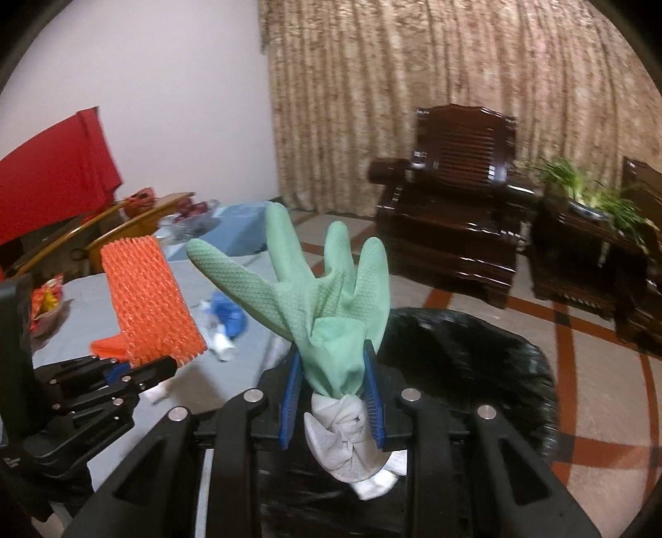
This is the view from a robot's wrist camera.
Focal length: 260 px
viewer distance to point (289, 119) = 2.2 metres
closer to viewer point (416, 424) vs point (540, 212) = Point (416, 424)
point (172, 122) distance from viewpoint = 1.4 metres
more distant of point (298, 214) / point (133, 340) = Point (298, 214)
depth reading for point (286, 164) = 2.5 metres
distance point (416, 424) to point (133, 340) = 0.2 metres
